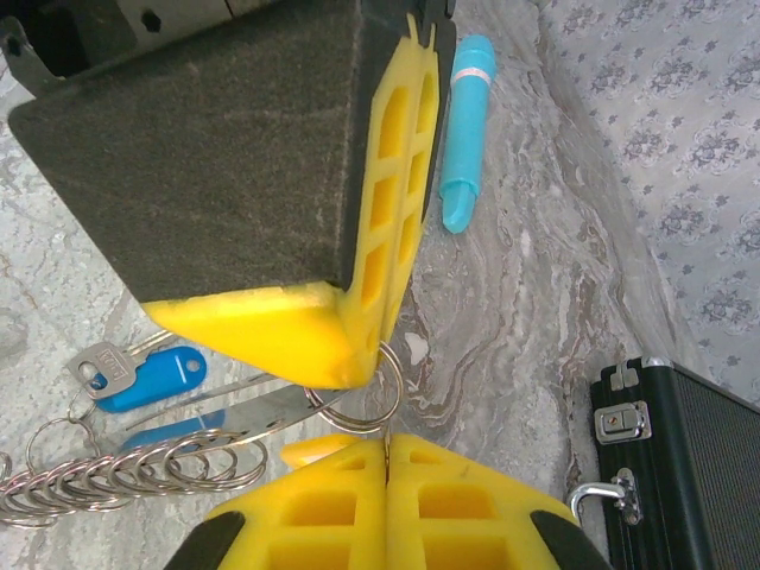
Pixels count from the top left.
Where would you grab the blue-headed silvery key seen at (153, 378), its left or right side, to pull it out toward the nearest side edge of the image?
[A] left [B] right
[A] left

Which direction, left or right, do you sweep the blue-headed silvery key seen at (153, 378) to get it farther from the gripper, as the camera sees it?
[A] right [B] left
[B] left

